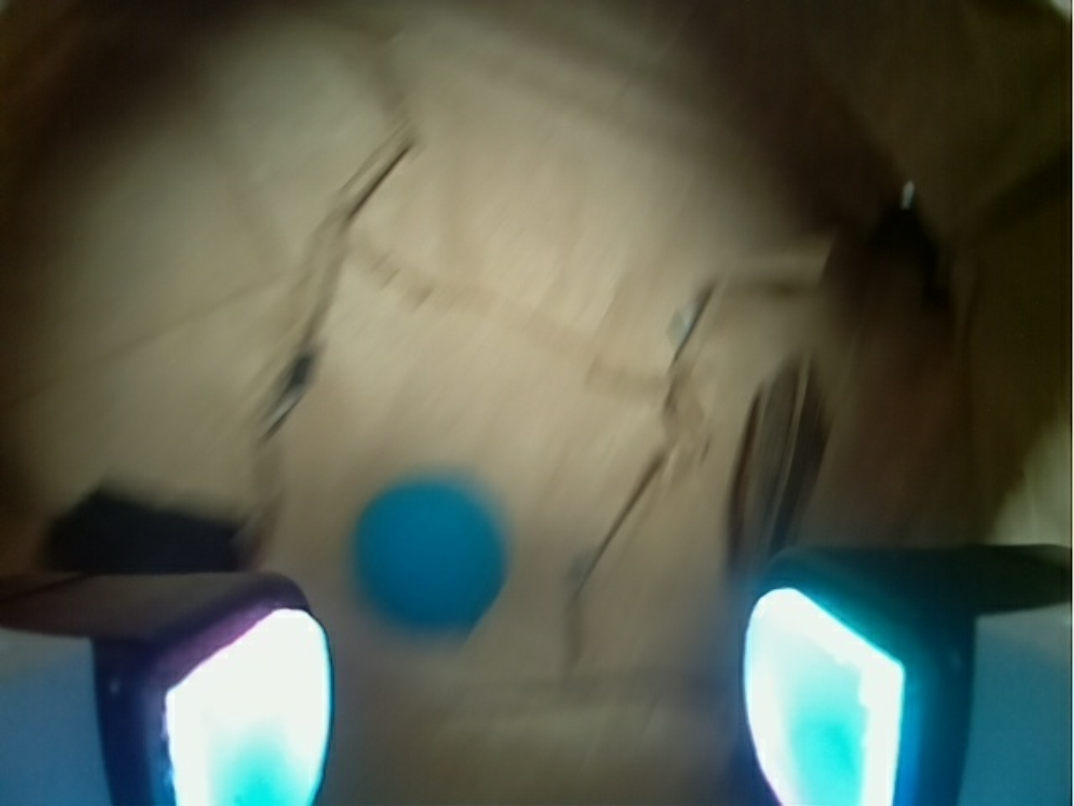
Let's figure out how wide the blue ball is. Around 44 mm.
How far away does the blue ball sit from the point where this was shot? Around 164 mm.
